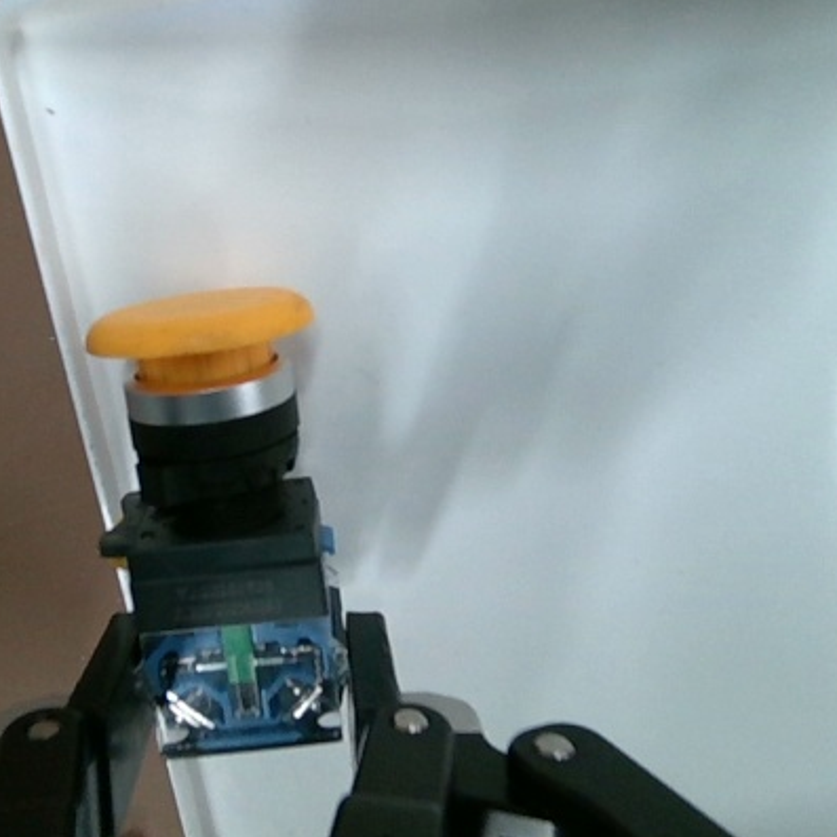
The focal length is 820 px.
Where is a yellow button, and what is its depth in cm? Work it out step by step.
Pixel: (195, 342)
Edges: (110, 358), (313, 317)
Size in pixels = √((313 − 110)² + (358 − 317)²) = 207 px
Actual size ≈ 3.7 cm
Depth = focal length × actual size / size in pixels = 820 × 3.7 / 207 = 14.7 cm
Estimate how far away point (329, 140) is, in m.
0.20
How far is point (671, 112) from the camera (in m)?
0.19
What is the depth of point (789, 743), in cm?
22.6
